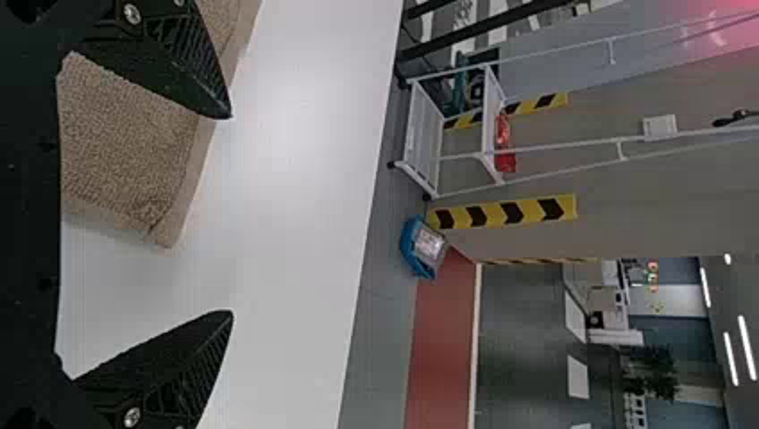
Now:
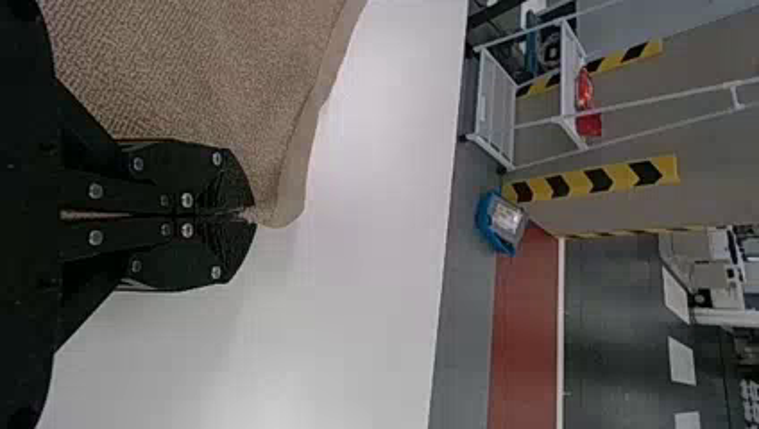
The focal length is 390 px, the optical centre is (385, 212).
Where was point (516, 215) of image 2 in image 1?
[438, 241]
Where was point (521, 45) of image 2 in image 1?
[450, 81]
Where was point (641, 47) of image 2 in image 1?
[551, 97]
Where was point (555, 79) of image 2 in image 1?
[479, 117]
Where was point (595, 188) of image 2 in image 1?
[508, 220]
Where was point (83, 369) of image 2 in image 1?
out of view
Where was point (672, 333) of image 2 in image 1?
[570, 352]
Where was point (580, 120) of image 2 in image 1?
[498, 157]
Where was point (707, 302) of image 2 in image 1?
[600, 324]
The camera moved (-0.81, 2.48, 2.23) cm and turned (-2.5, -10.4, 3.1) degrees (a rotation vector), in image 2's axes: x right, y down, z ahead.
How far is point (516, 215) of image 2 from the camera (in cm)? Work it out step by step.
In image 1: (438, 241)
Lens distortion: small
Without the rotation = (438, 241) rotated by (2.5, 10.4, -3.1) degrees = (514, 220)
Parallax in y = 220 - 215 = 5 px, too small to triangulate
Depth by eye ≈ 195.2 cm
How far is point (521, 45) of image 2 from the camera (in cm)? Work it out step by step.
In image 1: (450, 81)
Lens distortion: small
Without the rotation = (450, 81) rotated by (2.5, 10.4, -3.1) degrees = (519, 49)
Parallax in y = 49 - 45 = 4 px, too small to triangulate
Depth by eye ≈ 251.3 cm
